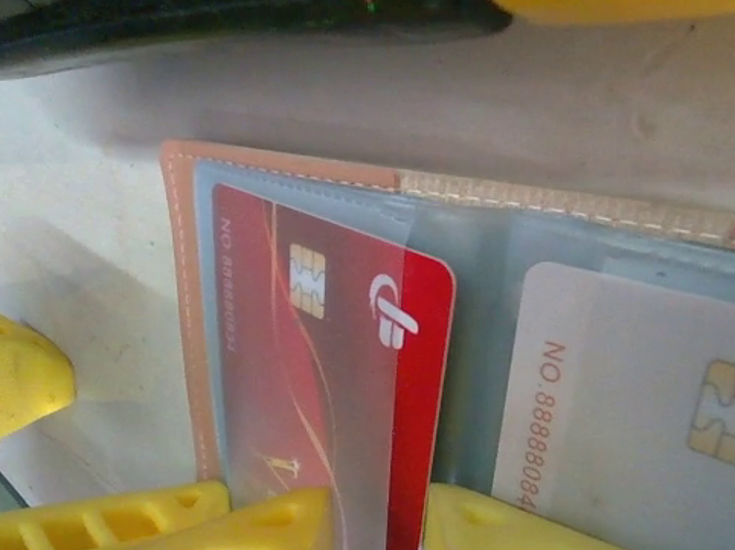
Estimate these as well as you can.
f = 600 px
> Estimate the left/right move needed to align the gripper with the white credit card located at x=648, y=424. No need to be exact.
33 mm to the right
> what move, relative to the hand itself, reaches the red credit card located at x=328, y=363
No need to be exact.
9 mm to the left, 16 mm up, 19 mm forward
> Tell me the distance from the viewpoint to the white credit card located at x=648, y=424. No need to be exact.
Roughly 74 mm
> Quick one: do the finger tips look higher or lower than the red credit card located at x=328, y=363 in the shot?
Lower
